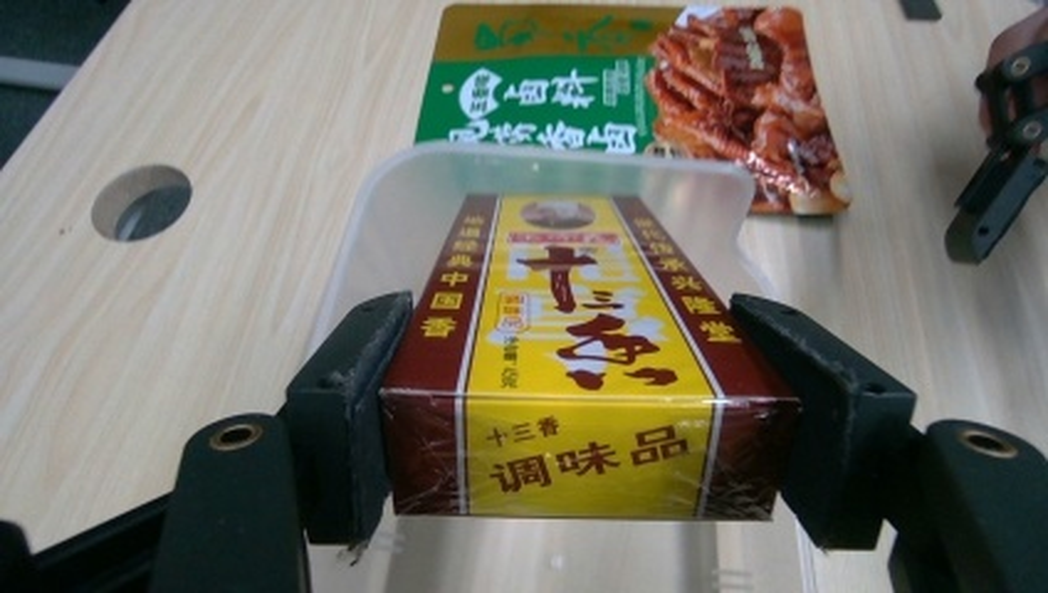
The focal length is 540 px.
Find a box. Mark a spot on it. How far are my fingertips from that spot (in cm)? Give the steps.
Where the fingertips would meet: pixel (569, 332), depth ~ 11.4 cm
Box: pixel (587, 401), depth ~ 7.3 cm
Forward = object depth - fingertip depth = 7.3 - 11.4 = -4.1 cm
Right of the fingertips ~ -0.1 cm
Down from the fingertips ~ 0.7 cm
Total distance = sqrt(forward**2 + right**2 + down**2) = sqrt((-4.1)**2 + (-0.1)**2 + 0.7**2) = 4.2 cm
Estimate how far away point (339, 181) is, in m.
0.28
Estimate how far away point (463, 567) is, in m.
0.20
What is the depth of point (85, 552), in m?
0.06
